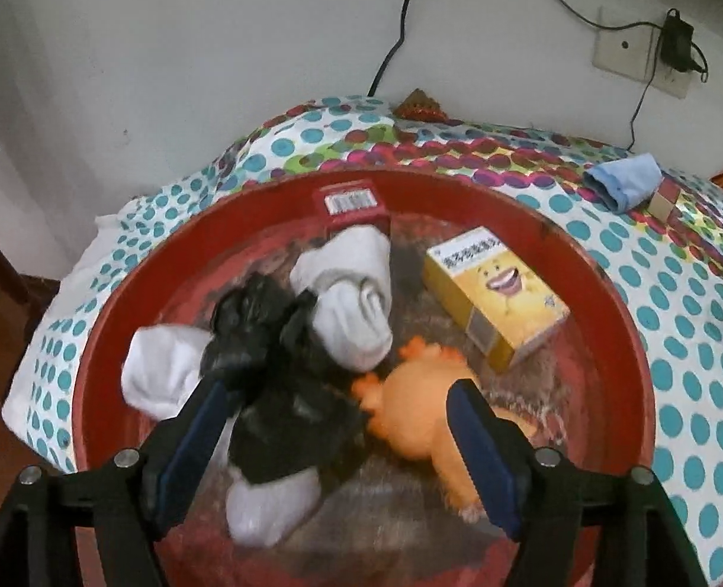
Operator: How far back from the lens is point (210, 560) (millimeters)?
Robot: approximately 132 millimeters
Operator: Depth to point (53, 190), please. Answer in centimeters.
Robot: approximately 64.7 centimeters
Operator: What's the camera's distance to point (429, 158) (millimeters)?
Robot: approximately 365 millimeters
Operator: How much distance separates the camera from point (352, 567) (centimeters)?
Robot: approximately 13.5 centimeters
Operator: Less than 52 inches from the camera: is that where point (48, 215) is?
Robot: yep
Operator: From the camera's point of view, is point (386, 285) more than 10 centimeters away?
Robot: yep
